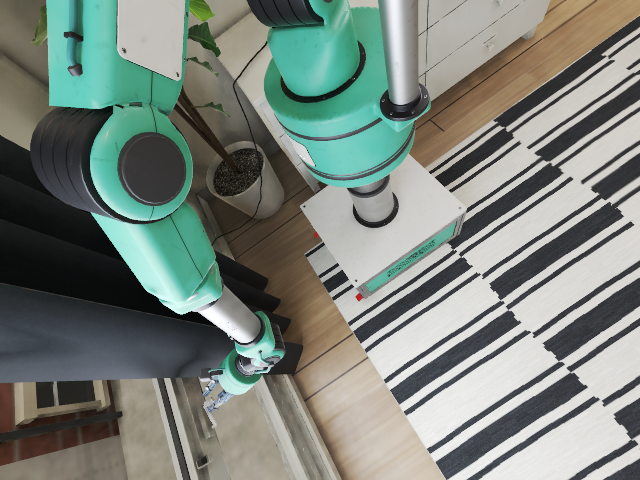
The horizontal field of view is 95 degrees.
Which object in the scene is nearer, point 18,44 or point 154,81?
point 154,81

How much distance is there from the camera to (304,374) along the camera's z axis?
55.85 inches

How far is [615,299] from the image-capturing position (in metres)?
1.164

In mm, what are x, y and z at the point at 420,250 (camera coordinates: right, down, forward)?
(432, 45, 1259)

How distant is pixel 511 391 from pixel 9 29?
2.247 metres

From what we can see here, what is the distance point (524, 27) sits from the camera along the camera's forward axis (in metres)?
1.581

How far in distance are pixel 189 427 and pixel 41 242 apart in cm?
61.7

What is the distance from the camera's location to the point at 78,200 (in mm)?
280

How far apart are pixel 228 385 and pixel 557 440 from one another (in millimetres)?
1207

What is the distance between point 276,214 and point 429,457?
4.582 ft

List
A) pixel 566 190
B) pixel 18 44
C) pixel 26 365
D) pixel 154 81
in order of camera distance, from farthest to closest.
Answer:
pixel 566 190 > pixel 18 44 > pixel 26 365 > pixel 154 81

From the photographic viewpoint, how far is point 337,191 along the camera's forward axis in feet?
4.446

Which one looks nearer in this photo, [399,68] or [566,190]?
[399,68]

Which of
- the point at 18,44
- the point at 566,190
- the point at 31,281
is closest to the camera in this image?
the point at 31,281

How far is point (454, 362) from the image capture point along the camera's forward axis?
124.9cm

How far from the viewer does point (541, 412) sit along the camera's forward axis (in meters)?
1.109

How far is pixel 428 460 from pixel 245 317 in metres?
1.114

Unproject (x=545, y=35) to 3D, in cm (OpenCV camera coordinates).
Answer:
(130.3, -118.2, 169.2)

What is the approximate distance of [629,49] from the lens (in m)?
1.509

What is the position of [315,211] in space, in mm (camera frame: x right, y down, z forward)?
(-21, -132, 1352)

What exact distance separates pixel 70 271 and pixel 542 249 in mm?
1639

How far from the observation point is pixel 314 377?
4.593ft

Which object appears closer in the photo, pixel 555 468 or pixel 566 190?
pixel 555 468
